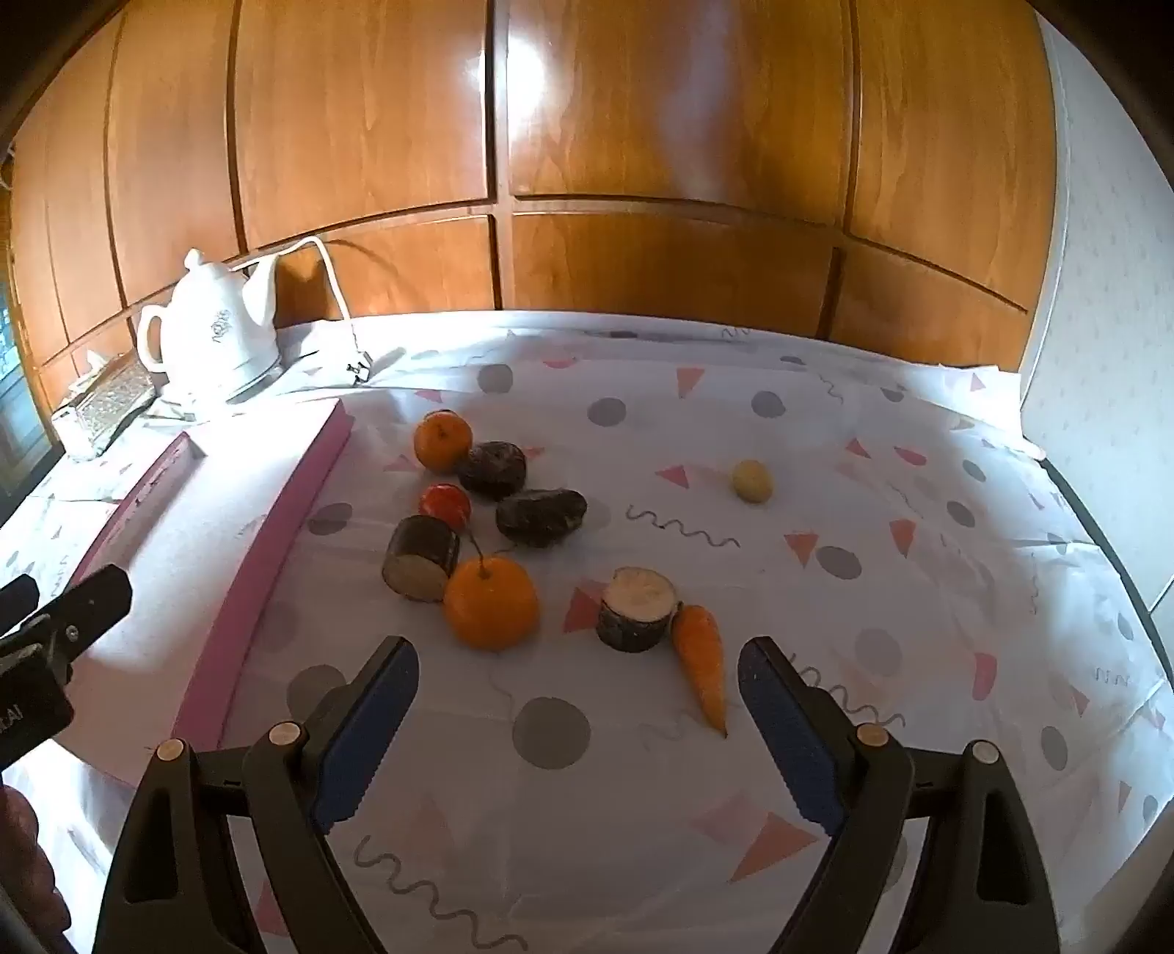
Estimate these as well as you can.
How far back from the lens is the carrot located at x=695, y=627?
about 19 centimeters
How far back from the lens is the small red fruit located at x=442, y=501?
about 24 centimeters
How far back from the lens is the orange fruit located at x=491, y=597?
about 18 centimeters
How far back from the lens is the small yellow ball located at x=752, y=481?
about 27 centimeters
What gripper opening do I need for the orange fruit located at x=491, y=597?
about 4 centimeters
